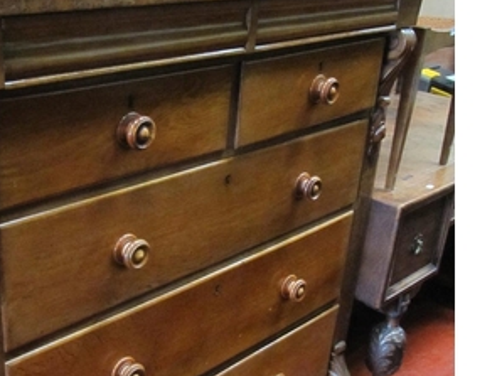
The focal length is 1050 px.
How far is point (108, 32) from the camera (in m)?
1.714
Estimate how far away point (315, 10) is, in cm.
202.5
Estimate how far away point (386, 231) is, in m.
2.524
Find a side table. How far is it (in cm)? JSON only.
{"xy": [401, 253], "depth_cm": 259.0}
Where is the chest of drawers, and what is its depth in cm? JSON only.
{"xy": [96, 236], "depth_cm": 185.7}
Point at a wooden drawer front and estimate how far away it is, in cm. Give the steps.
Location: (172, 230)
Opposite edges: (4, 294), (361, 152)
Apparent size = sqrt((361 - 4)^2 + (294 - 152)^2) = 384 px
Physical size ≈ 72.5 cm
Distance from the camera = focal length * physical size / apparent size = 1050 * 72.5 / 384 = 198.2 cm
